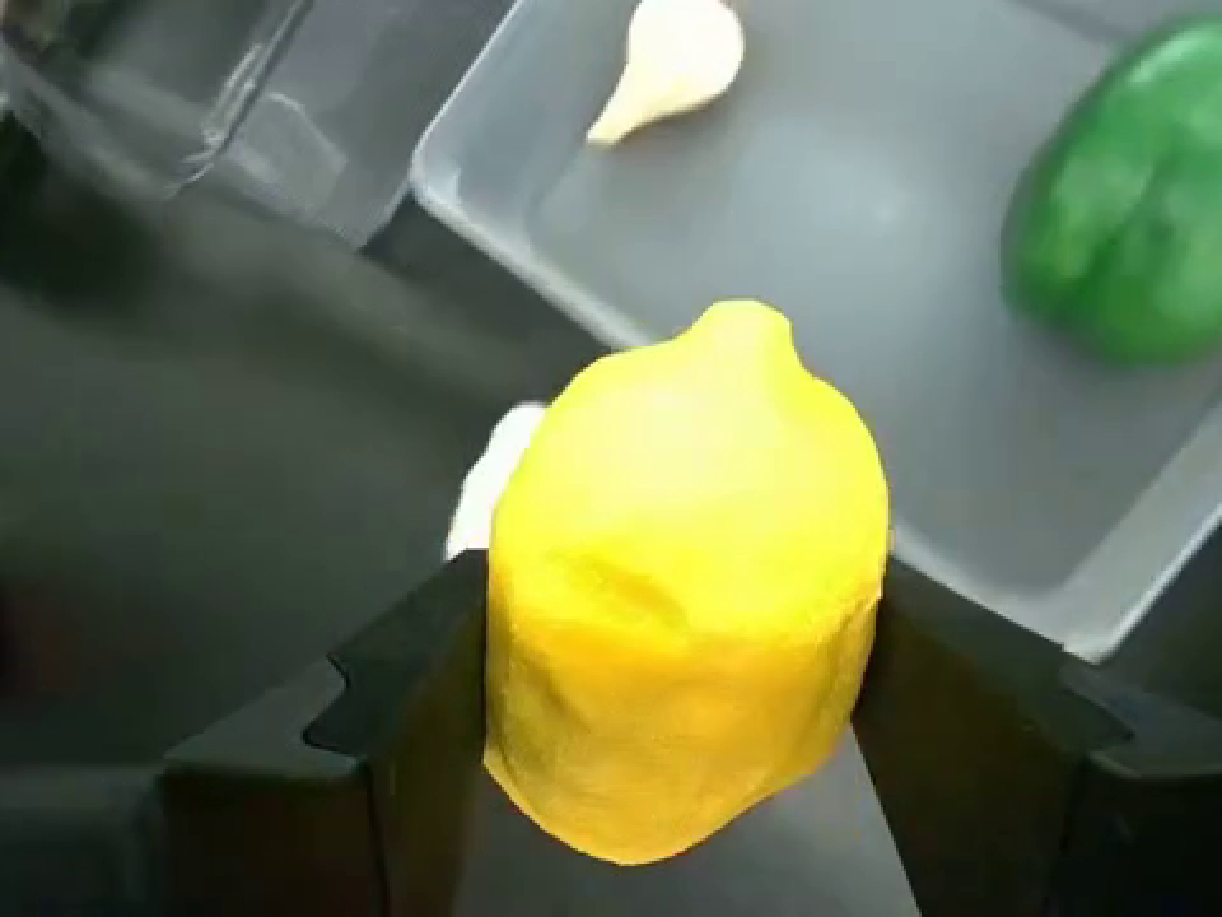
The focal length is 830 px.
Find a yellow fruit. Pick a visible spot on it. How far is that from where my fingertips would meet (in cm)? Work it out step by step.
Where the fingertips would meet: pixel (687, 599), depth ≈ 10.9 cm
Yellow fruit: pixel (693, 520), depth ≈ 8.4 cm
Ahead = object depth − fingertip depth = 8.4 − 10.9 = -2.5 cm
Right of the fingertips ≈ -0.2 cm
Down from the fingertips ≈ -1.2 cm
Distance = √(ahead² + right² + down²) = √((-2.5)² + (-0.2)² + (-1.2)²) = 2.8 cm
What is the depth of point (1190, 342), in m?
0.204
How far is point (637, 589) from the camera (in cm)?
8.4
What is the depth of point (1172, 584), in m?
0.248
